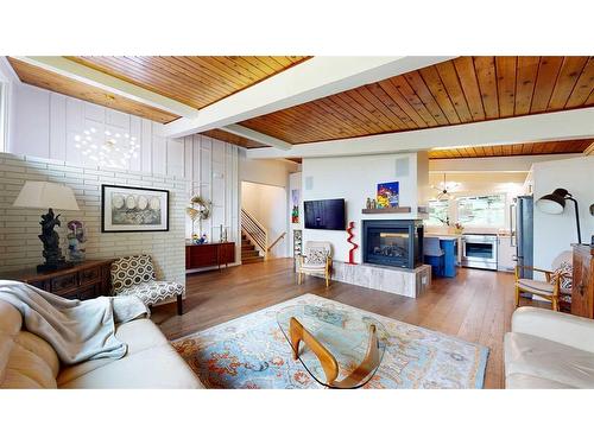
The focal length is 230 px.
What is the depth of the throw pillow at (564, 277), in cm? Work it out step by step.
Edges: (562, 262), (562, 291)
True size ~ 35.8 cm
Apparent size = 291 - 262 = 29 px
Distance = focal length * true size / apparent size = 230 * 35.8 / 29 = 283.9 cm
